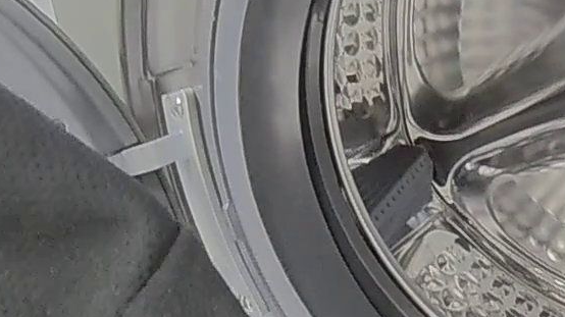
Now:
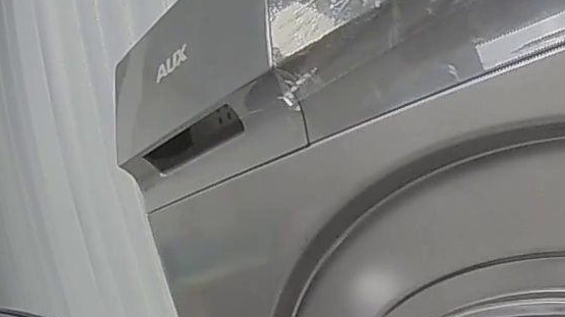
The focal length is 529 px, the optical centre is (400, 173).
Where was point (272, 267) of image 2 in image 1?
out of view
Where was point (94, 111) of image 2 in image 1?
out of view
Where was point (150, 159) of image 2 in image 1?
out of view
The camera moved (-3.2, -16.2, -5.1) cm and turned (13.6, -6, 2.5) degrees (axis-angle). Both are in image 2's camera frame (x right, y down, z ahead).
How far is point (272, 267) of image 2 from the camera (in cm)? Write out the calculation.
Match in image 1: out of view, so can't triangulate
Depth by eye: about 29.9 cm
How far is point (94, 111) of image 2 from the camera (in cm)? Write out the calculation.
Match in image 1: out of view, so can't triangulate
Depth by eye: about 151.6 cm
